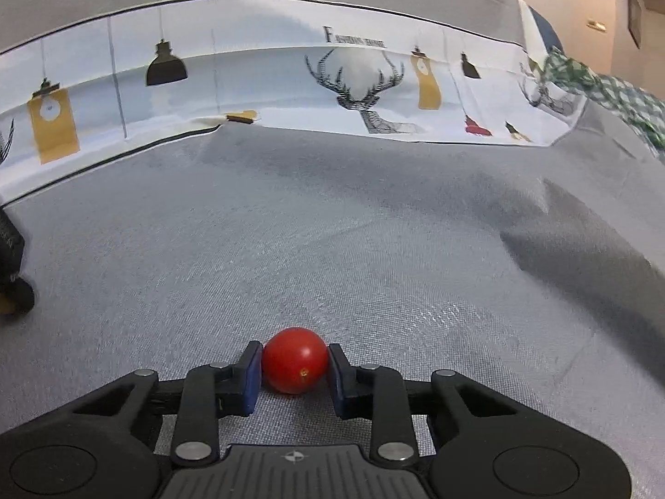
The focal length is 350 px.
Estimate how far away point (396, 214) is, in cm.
27.6
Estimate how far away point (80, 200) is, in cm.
27.4
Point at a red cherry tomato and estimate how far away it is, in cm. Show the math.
Pixel: (294, 357)
Opposite edges: (270, 384), (318, 336)
Apparent span = sqrt((318 - 270)^2 + (384 - 336)^2) = 68 px
Actual span ≈ 2.7 cm
Depth = focal length * actual span / apparent span = 350 * 2.7 / 68 = 13.9 cm
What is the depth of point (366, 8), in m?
0.45
